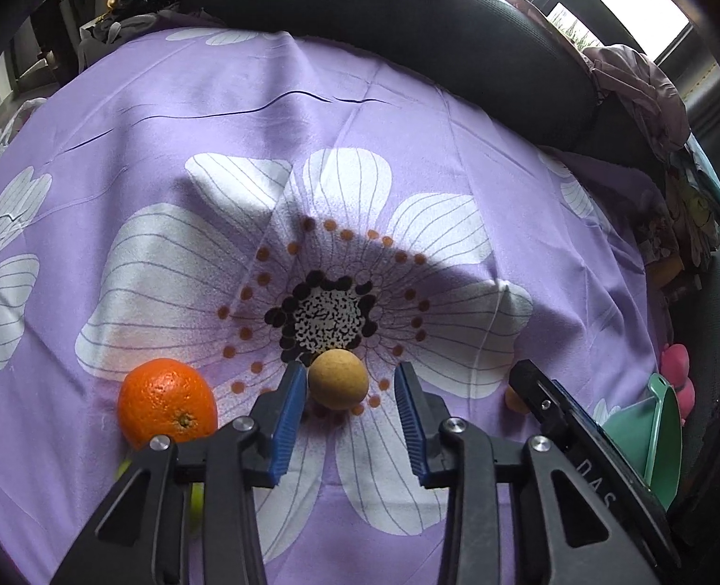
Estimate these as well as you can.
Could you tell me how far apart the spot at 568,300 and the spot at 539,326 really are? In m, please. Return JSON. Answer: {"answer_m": 0.091}
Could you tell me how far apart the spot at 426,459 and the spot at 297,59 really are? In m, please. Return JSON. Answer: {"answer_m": 0.311}
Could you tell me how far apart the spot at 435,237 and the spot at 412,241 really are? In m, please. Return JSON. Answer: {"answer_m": 0.017}
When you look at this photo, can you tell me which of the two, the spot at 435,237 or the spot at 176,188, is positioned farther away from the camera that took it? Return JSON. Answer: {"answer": "spot at 435,237"}
